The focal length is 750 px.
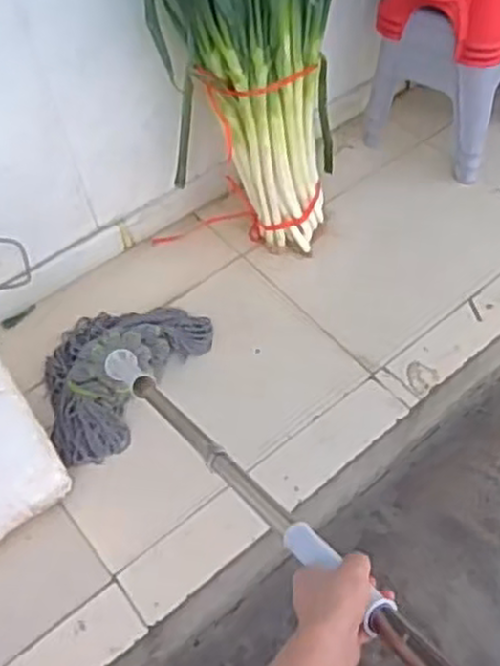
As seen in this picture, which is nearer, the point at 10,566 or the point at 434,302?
the point at 10,566

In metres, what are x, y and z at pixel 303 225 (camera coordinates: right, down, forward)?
(0.121, -0.242, 1.650)

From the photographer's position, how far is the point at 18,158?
143.4 centimetres

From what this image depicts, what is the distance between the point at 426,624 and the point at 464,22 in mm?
1204

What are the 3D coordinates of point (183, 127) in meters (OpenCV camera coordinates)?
(-0.138, -0.431, 1.558)

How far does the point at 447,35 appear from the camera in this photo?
5.096ft

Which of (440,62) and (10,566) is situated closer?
(10,566)

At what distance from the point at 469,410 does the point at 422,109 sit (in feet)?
2.770

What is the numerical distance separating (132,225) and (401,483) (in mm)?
822

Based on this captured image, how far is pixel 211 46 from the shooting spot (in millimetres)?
1342

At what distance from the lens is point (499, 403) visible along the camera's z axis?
1.672 meters

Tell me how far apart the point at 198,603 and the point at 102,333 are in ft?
1.753

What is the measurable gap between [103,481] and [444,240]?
897 mm

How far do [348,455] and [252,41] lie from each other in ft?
2.541

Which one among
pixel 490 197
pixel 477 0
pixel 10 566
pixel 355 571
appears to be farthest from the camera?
pixel 490 197

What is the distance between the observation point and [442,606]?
1.413 meters

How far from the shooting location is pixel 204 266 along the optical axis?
1.682 metres

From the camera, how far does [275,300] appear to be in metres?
1.610

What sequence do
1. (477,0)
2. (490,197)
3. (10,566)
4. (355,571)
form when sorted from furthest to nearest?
(490,197), (477,0), (10,566), (355,571)

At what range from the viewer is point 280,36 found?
1351 millimetres

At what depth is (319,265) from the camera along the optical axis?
164.9 centimetres

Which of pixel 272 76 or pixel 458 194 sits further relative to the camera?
pixel 458 194

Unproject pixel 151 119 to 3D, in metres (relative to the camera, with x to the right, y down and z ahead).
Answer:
(-0.202, -0.443, 1.550)
